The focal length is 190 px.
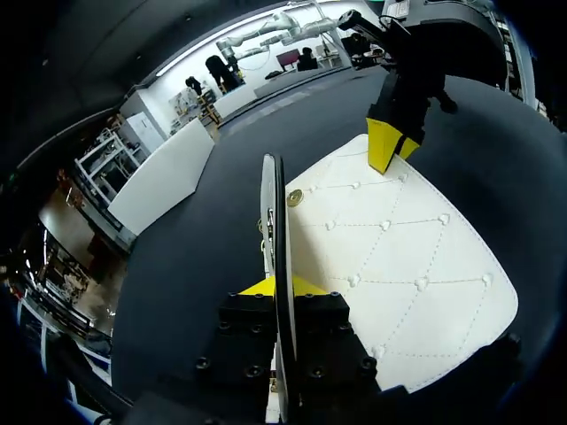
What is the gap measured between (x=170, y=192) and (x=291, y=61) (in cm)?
470.7

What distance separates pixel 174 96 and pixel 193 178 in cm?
574.4

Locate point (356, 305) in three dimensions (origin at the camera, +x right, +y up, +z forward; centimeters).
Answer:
(4.6, -5.9, 10.1)

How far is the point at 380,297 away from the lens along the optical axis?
0.094 meters

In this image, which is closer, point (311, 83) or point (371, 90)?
point (371, 90)

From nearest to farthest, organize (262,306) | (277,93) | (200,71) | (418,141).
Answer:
(262,306) → (418,141) → (277,93) → (200,71)

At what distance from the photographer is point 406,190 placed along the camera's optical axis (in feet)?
0.378

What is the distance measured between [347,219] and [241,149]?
449mm

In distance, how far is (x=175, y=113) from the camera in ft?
14.376

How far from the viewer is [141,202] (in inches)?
16.90

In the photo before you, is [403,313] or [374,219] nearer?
[403,313]

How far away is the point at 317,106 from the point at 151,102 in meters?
6.048

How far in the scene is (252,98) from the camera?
127.2 cm

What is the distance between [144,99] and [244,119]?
5514mm

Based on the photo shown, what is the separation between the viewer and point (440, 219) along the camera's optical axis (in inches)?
3.43

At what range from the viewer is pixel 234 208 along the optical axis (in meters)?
0.307

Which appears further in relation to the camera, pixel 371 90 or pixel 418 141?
pixel 371 90

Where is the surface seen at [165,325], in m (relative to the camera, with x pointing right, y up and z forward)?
(-0.172, -0.166, 0.195)

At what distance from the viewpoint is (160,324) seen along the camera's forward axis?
19.9cm

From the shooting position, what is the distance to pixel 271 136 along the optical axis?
1.530ft

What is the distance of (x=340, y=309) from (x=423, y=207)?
8.6 cm

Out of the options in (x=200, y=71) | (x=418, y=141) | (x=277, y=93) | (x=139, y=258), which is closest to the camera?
(x=418, y=141)

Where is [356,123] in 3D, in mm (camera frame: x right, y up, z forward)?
(147, 176, 327)
